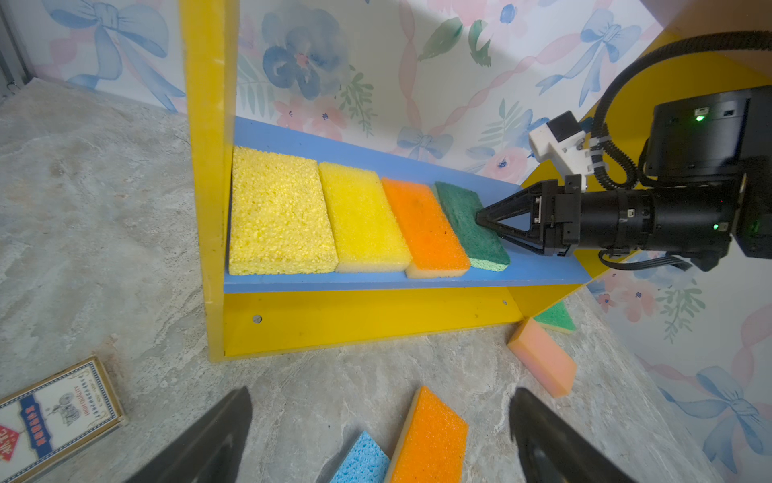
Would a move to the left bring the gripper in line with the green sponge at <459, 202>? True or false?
false

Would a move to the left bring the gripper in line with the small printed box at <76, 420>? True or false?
true

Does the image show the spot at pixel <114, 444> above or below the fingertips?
below

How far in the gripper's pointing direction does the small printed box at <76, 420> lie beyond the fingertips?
roughly 6.9 cm

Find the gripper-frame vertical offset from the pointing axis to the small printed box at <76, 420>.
down by 11.3 cm

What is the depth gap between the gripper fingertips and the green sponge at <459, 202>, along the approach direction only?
roughly 26.8 cm

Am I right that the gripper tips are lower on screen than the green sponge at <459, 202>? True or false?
true

